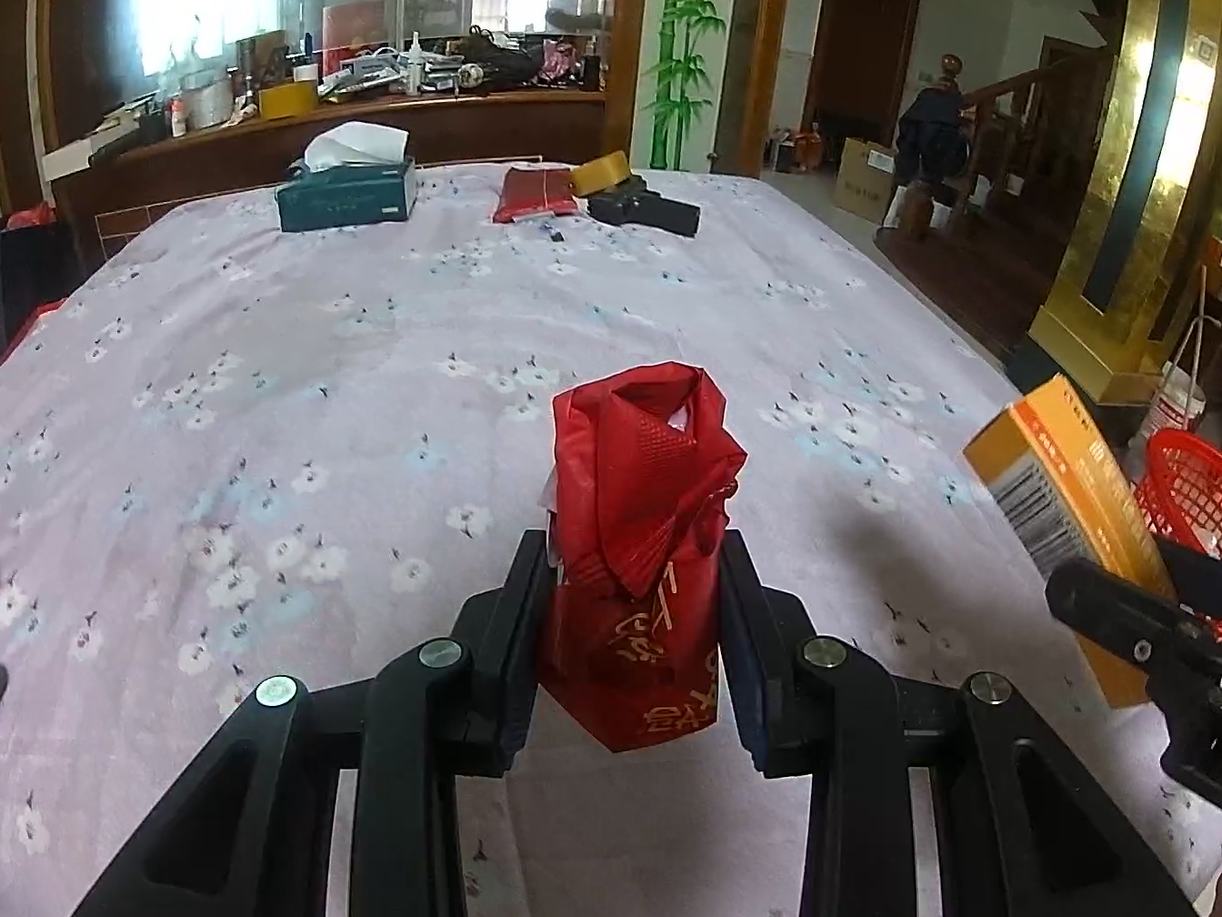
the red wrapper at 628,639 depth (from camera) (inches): 3.8
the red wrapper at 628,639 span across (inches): 1.2
